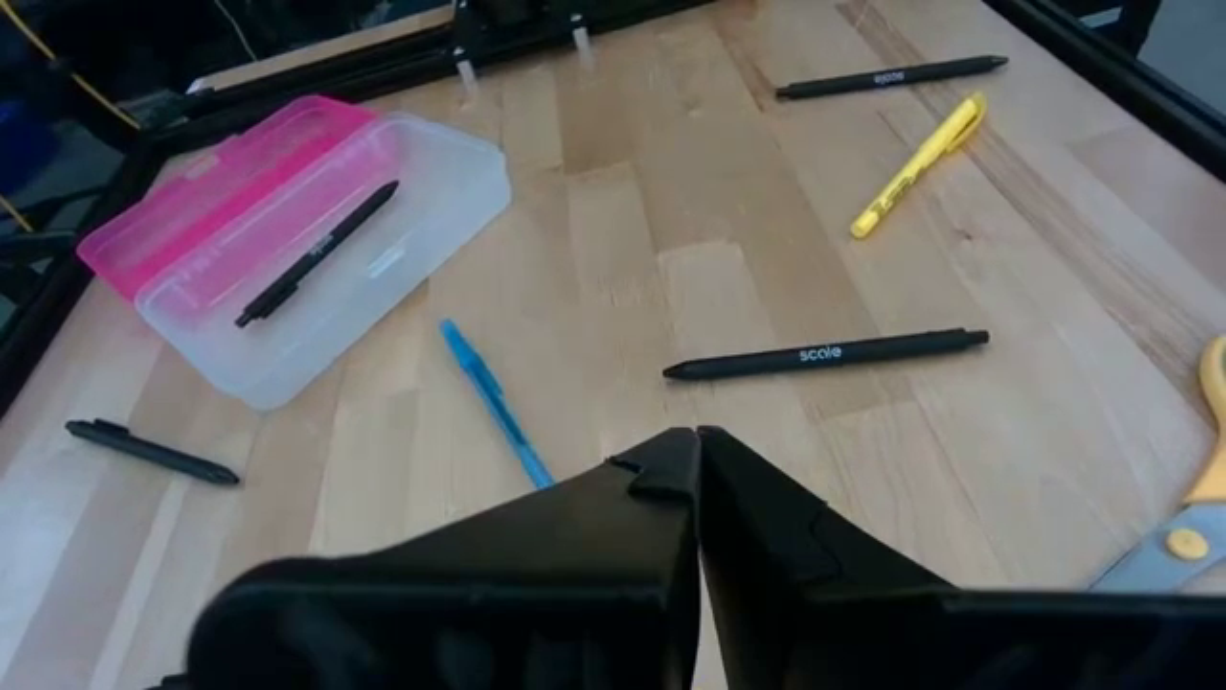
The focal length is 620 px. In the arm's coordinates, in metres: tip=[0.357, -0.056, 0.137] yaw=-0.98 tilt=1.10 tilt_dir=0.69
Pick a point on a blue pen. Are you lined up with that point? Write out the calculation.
Blue pen: at (495, 403)
Going straight down, the gripper lands at: (726, 685)
Offset right in the image ≈ -0.100 m
Offset up in the image ≈ 0.131 m
Image right, in the arm's axes = (cos(yaw), sin(yaw)) = (cos(-0.98), sin(-0.98)) = (0.557, -0.830)
Image up, in the arm's axes = (-sin(yaw), cos(yaw)) = (0.830, 0.557)
Move = offset right * image right + offset up * image up = -0.100 * (0.557, -0.830) + 0.131 * (0.830, 0.557) = (0.053, 0.156) m
Goal = tip + move = (0.357, -0.056) + (0.053, 0.156) = (0.410, 0.100) m
Length of the move = sqrt(0.053^2 + 0.156^2) = 0.165 m
Lined up (within 0.02 m)? 0.165 >= 0.02, so no
